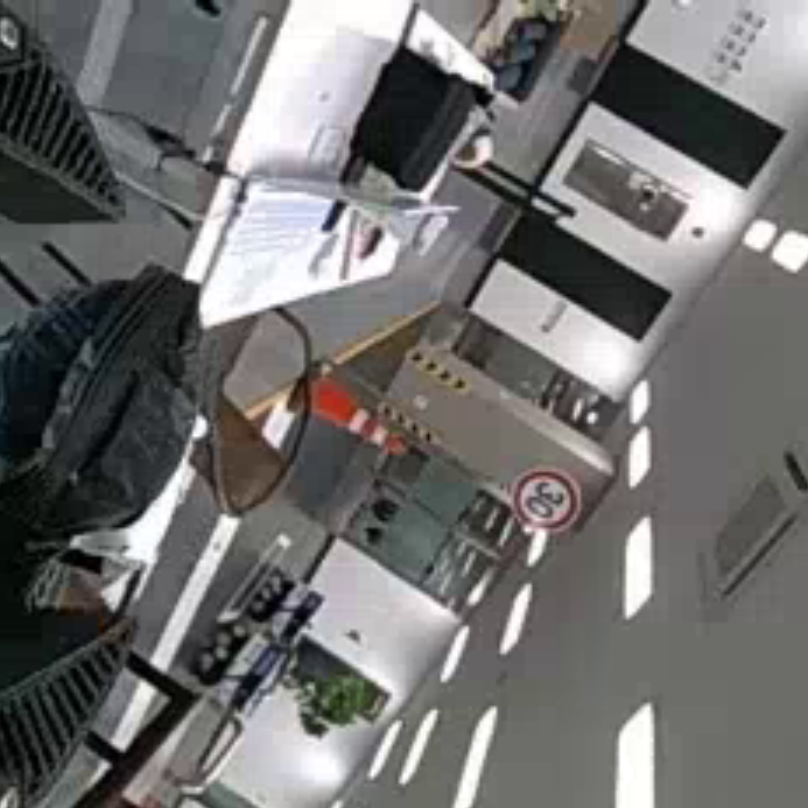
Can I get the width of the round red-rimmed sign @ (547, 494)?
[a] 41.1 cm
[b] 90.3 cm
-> a
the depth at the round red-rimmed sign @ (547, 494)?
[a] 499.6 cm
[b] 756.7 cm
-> a
